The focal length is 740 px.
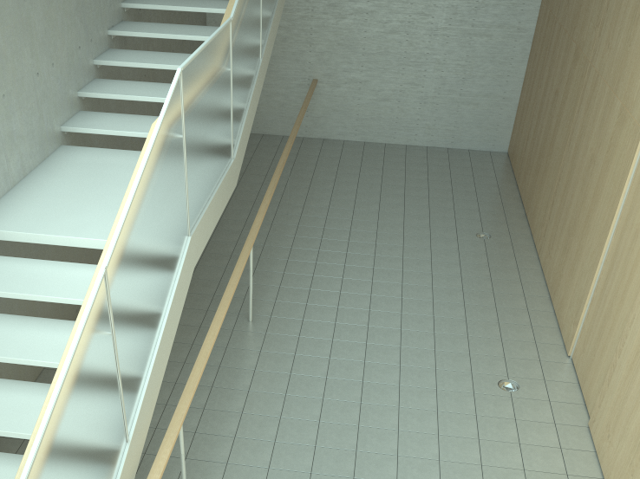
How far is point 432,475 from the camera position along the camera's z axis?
17.6 feet

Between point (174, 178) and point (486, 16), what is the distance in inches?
324

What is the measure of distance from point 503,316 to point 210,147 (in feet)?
12.1

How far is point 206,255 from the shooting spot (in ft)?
28.1

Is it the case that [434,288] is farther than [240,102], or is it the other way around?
[434,288]

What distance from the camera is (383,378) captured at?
6.54 m

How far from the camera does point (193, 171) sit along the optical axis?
5.08 m

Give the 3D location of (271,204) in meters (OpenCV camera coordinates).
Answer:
(-0.63, -0.42, 10.03)

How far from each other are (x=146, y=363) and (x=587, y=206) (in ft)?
15.8

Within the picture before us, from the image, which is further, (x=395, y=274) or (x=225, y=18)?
(x=395, y=274)

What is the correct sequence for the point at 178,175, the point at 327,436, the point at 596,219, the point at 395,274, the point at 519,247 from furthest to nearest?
the point at 519,247
the point at 395,274
the point at 596,219
the point at 327,436
the point at 178,175

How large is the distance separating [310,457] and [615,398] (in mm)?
2337

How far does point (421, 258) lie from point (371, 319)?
5.17ft

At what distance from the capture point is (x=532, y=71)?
11.4 metres

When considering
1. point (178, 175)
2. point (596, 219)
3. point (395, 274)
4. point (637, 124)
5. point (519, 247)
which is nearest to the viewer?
point (178, 175)

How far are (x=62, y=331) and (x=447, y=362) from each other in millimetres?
3647

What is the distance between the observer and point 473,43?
467 inches

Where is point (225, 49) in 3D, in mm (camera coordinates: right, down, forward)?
(-693, -1316, 5897)

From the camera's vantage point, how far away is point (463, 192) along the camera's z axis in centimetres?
1076

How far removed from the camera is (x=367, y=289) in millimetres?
8045

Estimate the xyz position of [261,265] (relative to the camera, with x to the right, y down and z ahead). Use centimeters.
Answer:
(-65, 29, 843)

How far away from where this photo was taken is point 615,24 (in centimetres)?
759

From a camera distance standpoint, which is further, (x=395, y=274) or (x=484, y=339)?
(x=395, y=274)
